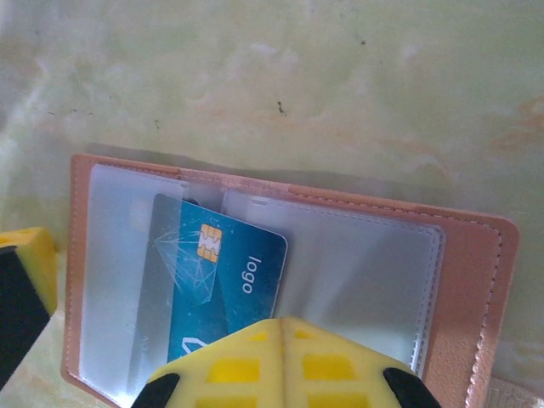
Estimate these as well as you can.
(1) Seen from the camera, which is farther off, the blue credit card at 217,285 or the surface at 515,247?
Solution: The blue credit card at 217,285 lies farther out.
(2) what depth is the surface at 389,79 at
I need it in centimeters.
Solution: Approximately 9.2 cm.
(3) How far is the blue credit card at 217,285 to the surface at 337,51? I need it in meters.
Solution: Approximately 0.083 m.
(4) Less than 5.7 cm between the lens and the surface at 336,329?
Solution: No.
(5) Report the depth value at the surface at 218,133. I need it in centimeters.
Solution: Close to 11.7 cm.
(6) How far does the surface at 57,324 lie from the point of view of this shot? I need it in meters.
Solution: It's about 0.162 m away.
